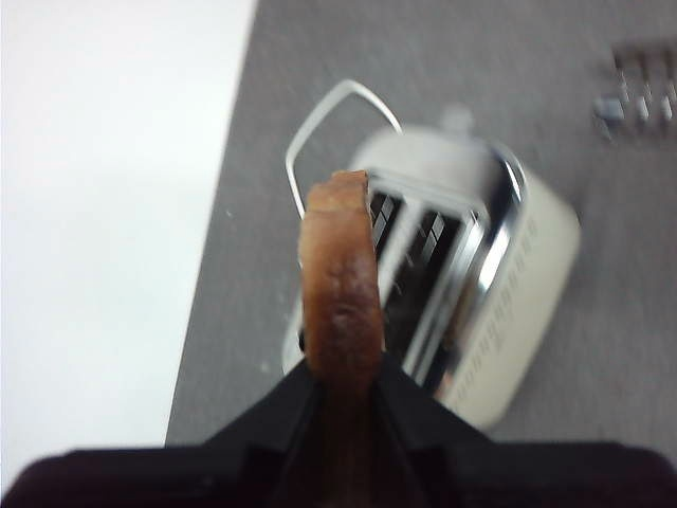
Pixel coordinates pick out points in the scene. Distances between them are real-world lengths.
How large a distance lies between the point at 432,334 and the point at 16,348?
22.18 inches

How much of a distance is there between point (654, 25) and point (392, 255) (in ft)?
1.111

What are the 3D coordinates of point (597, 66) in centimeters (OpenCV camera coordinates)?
(24.6, -18.5, 47.4)

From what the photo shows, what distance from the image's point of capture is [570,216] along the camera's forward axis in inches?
16.79

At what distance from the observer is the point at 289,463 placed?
81 mm

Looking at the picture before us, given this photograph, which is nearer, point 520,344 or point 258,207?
point 520,344

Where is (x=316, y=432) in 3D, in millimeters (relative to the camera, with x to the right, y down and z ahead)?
(-6, 39, 105)

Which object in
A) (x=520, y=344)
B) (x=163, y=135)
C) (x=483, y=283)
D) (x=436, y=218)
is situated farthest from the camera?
(x=163, y=135)

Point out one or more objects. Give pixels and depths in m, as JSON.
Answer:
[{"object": "toaster", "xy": [480, 307], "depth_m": 0.323}, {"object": "rack", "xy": [639, 89], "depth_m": 0.445}]

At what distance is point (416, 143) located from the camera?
375 millimetres

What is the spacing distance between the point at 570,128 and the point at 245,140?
1.643 ft

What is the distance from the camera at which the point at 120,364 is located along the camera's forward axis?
28.53 inches

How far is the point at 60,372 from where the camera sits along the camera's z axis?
66.5 cm

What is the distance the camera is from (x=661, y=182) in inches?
16.72

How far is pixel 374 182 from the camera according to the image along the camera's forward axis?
0.392 m

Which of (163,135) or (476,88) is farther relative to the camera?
(163,135)

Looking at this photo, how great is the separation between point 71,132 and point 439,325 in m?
0.536

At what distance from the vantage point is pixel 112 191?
0.664 metres
